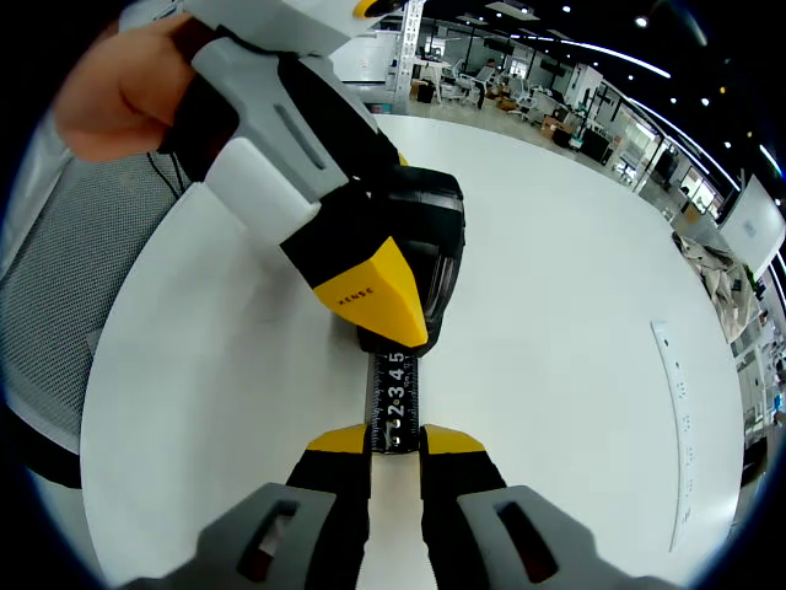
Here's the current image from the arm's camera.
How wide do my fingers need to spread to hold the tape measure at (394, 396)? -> around 2.2 cm
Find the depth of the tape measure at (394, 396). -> around 12.1 cm
